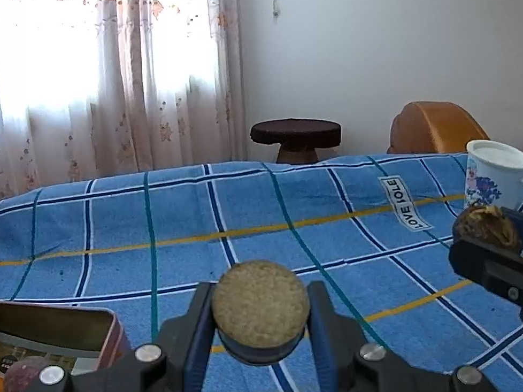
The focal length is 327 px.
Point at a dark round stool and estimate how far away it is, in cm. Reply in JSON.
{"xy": [295, 135], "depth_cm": 200.7}
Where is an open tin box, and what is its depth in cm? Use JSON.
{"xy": [46, 312], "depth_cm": 18.4}
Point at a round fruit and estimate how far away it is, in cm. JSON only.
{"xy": [260, 305], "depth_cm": 10.6}
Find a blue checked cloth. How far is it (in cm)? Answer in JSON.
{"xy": [217, 218], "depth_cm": 36.6}
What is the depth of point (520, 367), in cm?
15.4
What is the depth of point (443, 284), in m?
0.258
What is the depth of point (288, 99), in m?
2.453
